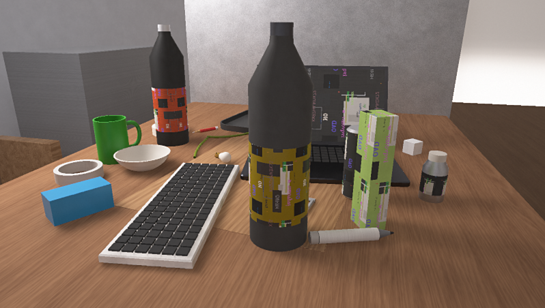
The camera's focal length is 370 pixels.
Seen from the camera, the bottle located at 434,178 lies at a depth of 0.664 m.
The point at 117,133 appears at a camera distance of 0.832 m.
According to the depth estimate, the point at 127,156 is 0.850 m from the camera.
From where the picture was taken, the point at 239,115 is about 1.284 m away.
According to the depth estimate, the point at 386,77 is 0.965 m from the camera.
